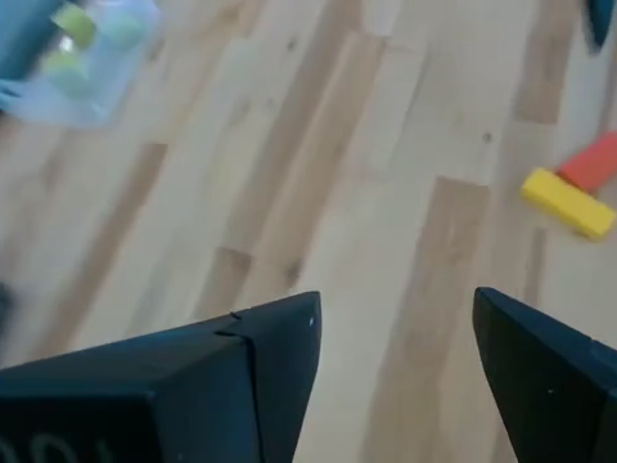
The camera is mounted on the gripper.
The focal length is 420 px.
**The yellow block at pixel (x=566, y=201) length, in m?**
0.072 m

**Width across the yellow block at pixel (x=566, y=201), please. (Unit: m)**
0.028 m

**What is the distance between the camera and the yellow block at pixel (x=566, y=201), in m?**
0.333 m

